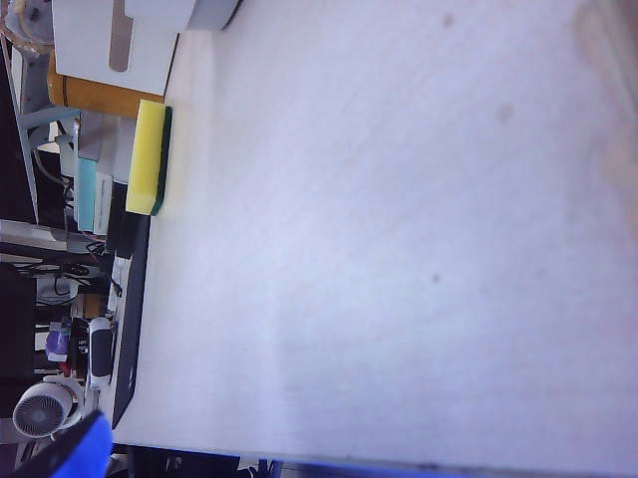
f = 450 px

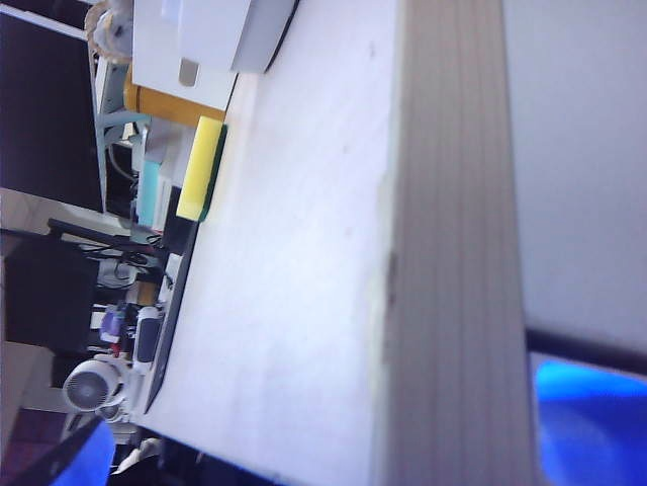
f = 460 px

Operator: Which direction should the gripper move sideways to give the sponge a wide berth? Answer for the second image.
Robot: Right.
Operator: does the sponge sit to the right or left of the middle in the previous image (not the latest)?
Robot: Left.
